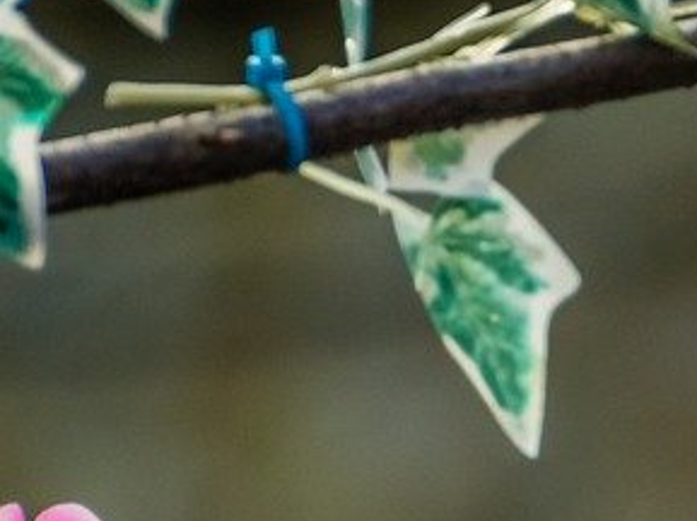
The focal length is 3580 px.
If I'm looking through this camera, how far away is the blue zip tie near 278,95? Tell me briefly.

In camera coordinates, the blue zip tie near 278,95 has a depth of 71.7 centimetres.

